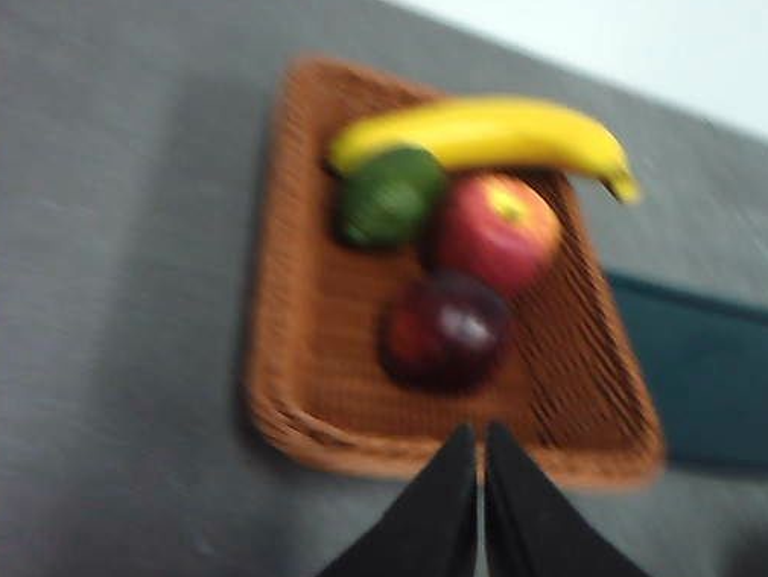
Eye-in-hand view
<question>Not the length, the width: how wide is the green fruit at [394, 192]? No need to be exact.</question>
<answer>2 inches.</answer>
<question>How far away from the viewer does the green fruit at [394, 192] sit? No need to be exact.</question>
<answer>15 inches.</answer>
<question>How long is the green fruit at [394, 192] physically? No need to be exact.</question>
<answer>3 inches.</answer>
